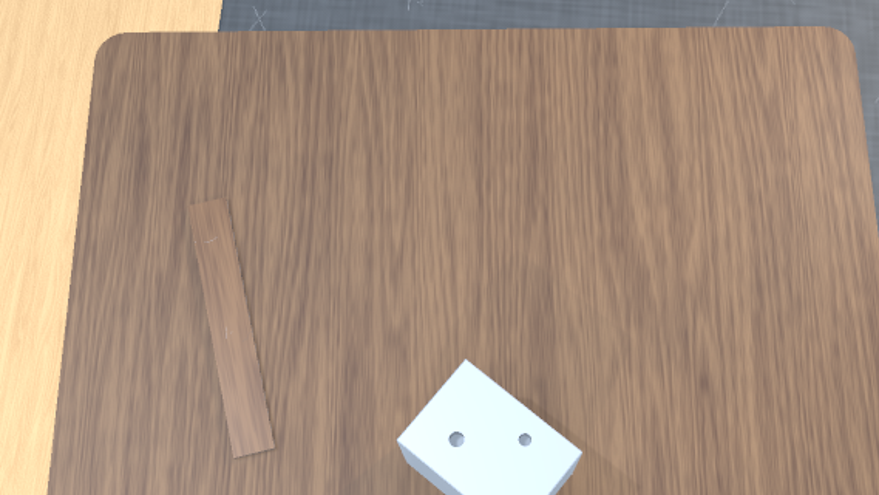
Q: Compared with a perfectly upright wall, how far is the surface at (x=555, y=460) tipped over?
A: 90 deg
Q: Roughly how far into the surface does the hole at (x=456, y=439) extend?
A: 0.7cm
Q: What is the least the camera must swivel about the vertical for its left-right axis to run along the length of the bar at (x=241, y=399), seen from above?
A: 77 deg
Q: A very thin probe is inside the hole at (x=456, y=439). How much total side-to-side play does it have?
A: 0.7cm
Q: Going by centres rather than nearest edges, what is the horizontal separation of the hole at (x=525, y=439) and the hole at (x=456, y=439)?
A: 2.9cm
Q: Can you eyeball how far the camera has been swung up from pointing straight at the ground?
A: 21 deg
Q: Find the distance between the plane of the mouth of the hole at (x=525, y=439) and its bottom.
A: 0.6cm
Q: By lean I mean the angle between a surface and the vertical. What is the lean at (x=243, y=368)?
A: 90 deg
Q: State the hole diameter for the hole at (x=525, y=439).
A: 0.6cm
